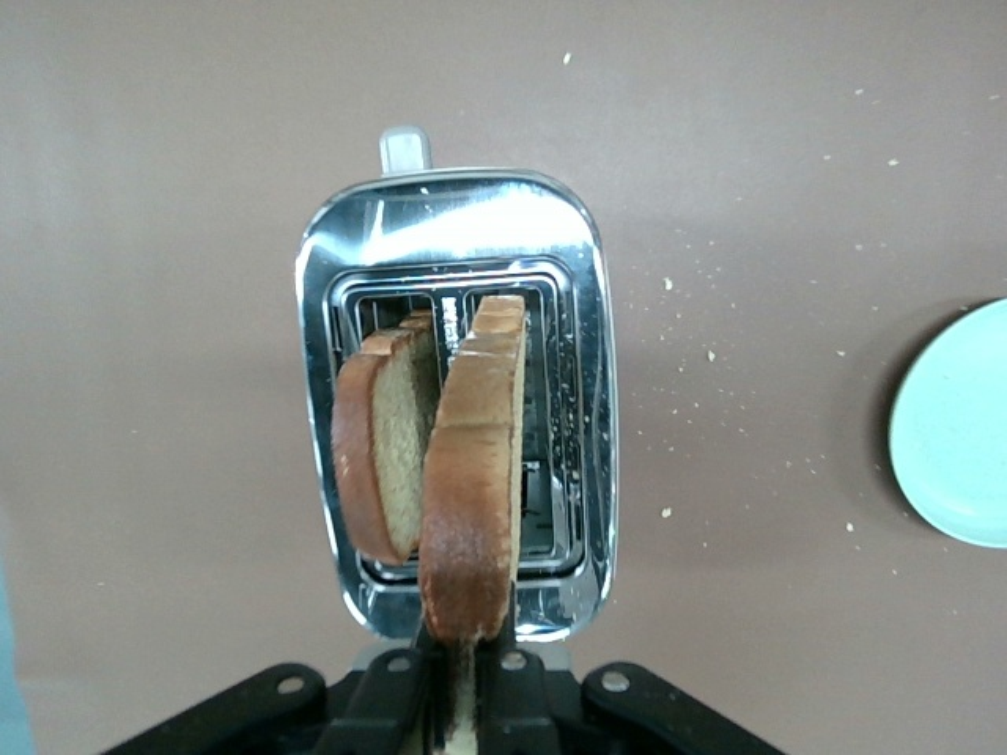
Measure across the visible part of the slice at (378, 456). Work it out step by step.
Real size: about 10.6 cm
Endpoints: (367, 556), (394, 330)
Size in the image = sqrt((394 - 367)^2 + (556 - 330)^2) = 228 px
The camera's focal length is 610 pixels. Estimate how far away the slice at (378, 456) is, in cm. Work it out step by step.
Distance = focal length * real size / size in the image = 610 * 10.6 / 228 = 28.4 cm
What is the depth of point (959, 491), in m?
0.481
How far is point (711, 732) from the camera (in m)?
0.095
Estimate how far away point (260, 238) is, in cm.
46.4
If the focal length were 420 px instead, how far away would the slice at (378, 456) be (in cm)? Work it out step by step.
Distance = focal length * real size / size in the image = 420 * 10.6 / 228 = 19.5 cm
